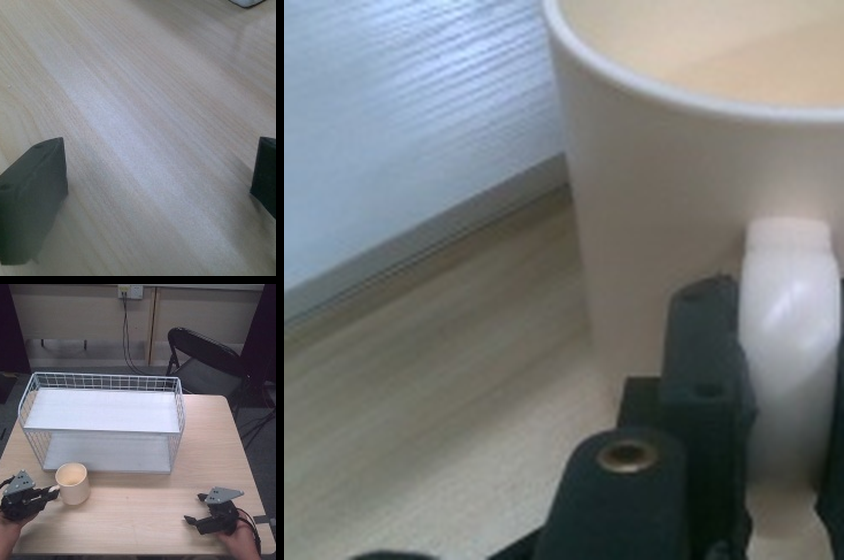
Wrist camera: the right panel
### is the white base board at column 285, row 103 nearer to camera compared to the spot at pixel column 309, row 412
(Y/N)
N

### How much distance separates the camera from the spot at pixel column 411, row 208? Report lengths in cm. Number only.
19.4

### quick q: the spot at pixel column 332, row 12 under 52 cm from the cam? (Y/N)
Y

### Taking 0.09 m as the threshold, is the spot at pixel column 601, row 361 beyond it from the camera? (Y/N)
Y

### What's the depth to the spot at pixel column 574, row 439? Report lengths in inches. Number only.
6.7

